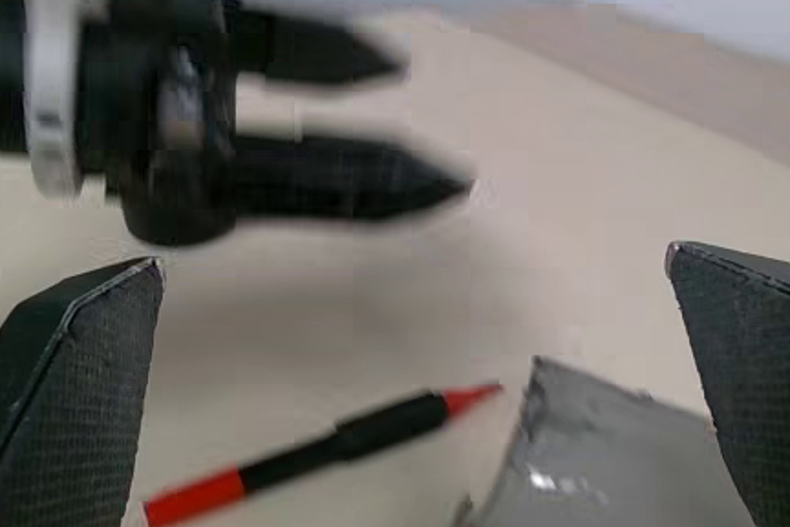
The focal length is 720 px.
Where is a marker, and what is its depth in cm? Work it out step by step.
Position in the image: (317, 451)
Edge pixels: (143, 515), (499, 386)
Size in pixels = sqrt((499 - 143)**2 + (515 - 386)**2) = 379 px
Actual size ~ 13.6 cm
Depth = focal length * actual size / size in pixels = 720 * 13.6 / 379 = 25.8 cm
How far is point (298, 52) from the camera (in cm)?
25.0
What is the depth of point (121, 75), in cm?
18.3
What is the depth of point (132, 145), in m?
0.190
